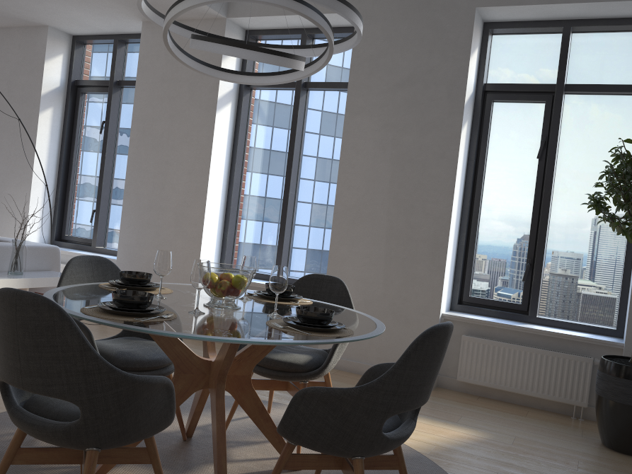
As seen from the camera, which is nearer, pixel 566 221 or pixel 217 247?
pixel 566 221

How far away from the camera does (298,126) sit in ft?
19.3

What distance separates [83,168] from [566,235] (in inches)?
204

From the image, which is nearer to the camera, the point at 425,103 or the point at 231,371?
the point at 231,371

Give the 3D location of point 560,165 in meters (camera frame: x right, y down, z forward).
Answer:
(1.95, -0.57, 5.01)

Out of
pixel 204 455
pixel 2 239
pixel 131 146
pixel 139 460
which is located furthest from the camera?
pixel 131 146

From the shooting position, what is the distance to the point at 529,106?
512 centimetres

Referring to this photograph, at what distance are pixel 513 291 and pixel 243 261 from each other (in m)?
2.82

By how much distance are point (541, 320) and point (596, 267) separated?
1.94 ft

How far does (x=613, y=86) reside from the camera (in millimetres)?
4804

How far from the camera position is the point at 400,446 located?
2.53 metres

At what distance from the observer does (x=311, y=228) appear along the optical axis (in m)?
5.92

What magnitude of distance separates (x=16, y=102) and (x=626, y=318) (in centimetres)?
642

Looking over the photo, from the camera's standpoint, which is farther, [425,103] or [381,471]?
[425,103]

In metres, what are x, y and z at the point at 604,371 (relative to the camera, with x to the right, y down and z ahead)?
(1.80, 0.84, 3.94)

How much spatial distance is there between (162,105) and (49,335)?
14.9 ft

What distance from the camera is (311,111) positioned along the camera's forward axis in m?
5.94

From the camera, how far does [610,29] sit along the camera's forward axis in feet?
15.9

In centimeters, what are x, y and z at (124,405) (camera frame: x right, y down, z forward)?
(-61, 54, 200)

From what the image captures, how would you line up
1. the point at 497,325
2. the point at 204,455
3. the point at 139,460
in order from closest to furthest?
the point at 139,460 < the point at 204,455 < the point at 497,325

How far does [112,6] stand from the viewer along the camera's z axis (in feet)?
19.2

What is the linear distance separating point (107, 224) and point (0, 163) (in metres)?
1.42

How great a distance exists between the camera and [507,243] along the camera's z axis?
5167mm
